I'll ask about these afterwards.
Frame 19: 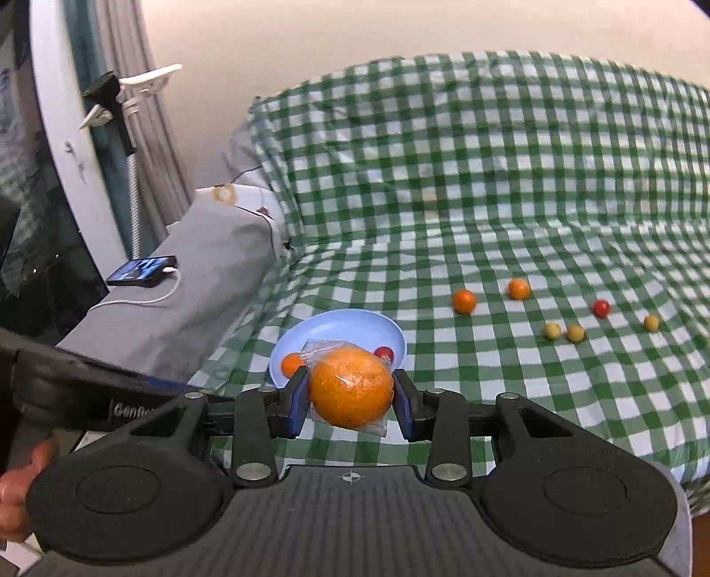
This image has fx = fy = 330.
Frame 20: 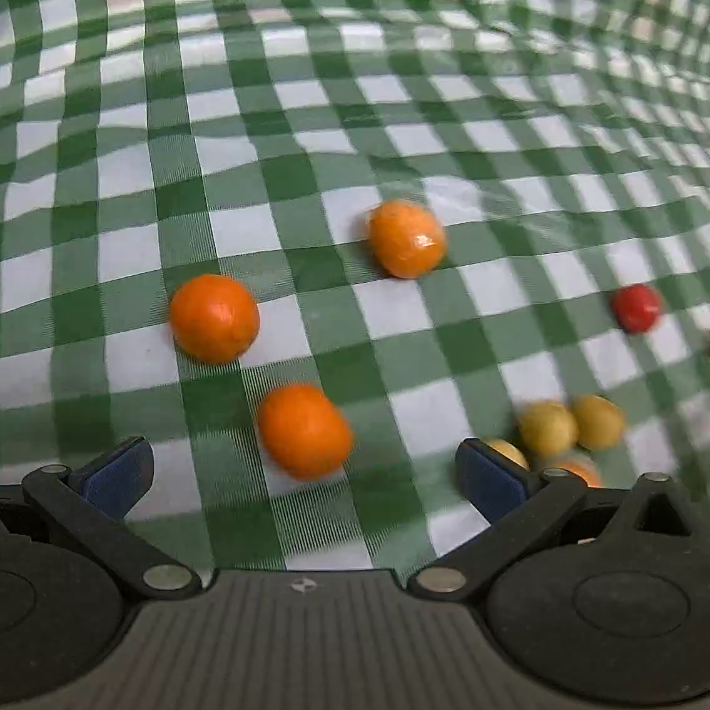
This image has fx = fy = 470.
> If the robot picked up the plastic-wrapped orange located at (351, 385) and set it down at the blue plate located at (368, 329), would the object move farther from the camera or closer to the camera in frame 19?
Farther
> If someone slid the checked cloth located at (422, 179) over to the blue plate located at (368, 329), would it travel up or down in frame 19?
Down
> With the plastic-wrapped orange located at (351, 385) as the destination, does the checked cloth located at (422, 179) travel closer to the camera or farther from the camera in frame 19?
Closer
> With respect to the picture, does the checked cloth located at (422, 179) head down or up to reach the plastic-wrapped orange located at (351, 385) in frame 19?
Down
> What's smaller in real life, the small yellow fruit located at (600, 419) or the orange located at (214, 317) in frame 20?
The small yellow fruit
